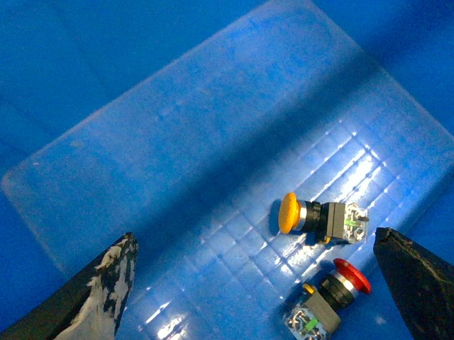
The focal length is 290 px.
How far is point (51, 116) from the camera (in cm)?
24.7
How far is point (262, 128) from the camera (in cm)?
30.4
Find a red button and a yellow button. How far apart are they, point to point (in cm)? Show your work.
Red button: at (347, 277), depth ≈ 23.9 cm
Yellow button: at (294, 214), depth ≈ 24.8 cm
Offset across the image ≈ 6.7 cm
Depth offset = 24.8 - 23.9 = 0.9 cm
Straight-line distance = √(offset across the image² + depth offset²) = √(6.7² + 0.9²) = 6.8 cm
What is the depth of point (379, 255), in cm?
10.0
